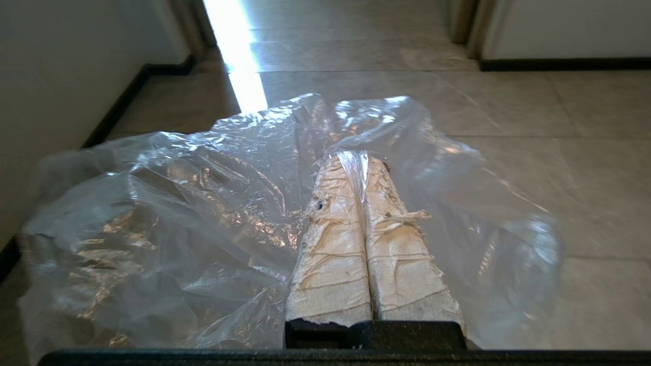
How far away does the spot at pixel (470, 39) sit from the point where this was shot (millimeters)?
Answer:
approximately 1315 mm
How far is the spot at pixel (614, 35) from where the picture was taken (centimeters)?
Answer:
approximately 112.5 cm
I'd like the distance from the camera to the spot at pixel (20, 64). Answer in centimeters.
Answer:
approximately 88.1 cm
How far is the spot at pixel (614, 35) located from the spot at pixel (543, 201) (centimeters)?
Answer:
approximately 73.9 cm
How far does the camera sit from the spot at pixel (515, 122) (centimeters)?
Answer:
approximately 107.8 cm
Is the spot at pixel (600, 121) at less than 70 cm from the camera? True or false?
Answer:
false
